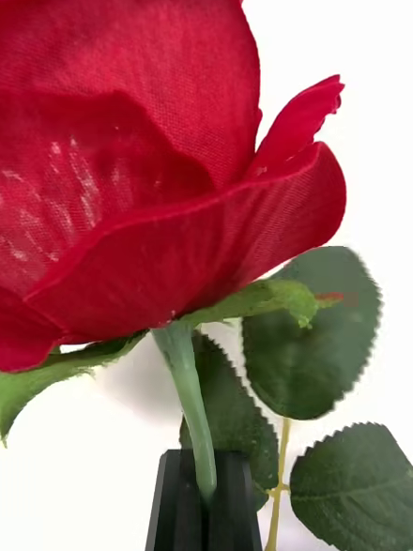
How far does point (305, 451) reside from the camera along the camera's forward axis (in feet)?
0.482

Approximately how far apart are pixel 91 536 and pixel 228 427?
0.073 m

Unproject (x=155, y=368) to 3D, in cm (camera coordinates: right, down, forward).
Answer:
(-2.2, 4.0, 15.9)

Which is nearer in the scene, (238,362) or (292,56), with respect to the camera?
(238,362)

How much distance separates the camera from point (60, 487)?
0.147 meters

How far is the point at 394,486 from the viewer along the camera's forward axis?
144 millimetres

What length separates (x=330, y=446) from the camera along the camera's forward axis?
0.148m

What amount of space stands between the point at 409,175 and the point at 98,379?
0.185 meters

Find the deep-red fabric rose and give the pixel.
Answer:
(123, 154)

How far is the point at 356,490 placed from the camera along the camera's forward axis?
14.3 centimetres

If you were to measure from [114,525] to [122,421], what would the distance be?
0.041 meters

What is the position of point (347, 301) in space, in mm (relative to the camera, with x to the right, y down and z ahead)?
(61, 11, 159)

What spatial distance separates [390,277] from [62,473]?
0.571ft

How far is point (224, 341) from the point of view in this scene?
149 mm

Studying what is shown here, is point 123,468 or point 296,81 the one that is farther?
point 296,81

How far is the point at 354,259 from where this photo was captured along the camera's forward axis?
175 millimetres

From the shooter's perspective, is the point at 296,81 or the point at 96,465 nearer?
the point at 96,465

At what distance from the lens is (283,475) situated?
0.472 feet
